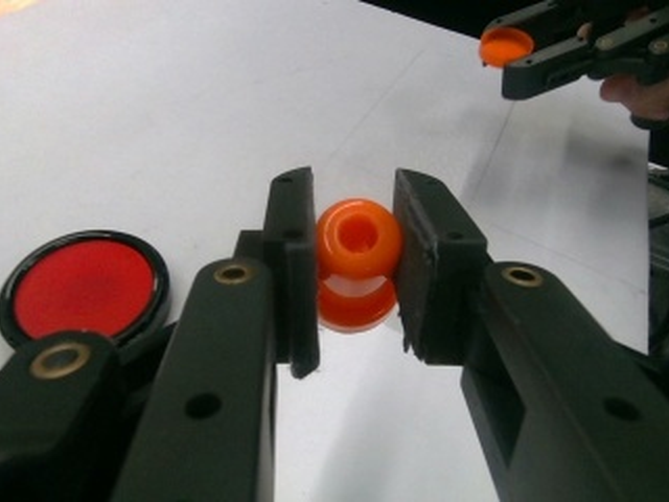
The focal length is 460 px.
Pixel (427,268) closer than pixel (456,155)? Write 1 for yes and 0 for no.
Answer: 1
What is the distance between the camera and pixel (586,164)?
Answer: 33 centimeters.
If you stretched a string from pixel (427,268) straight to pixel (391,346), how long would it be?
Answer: 13 centimeters.
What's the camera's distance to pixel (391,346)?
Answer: 21 centimeters.
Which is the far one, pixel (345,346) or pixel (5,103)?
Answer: Pixel (5,103).
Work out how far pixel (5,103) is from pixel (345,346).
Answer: 26 centimeters.
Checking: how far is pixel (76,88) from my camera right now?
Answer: 30 centimeters.
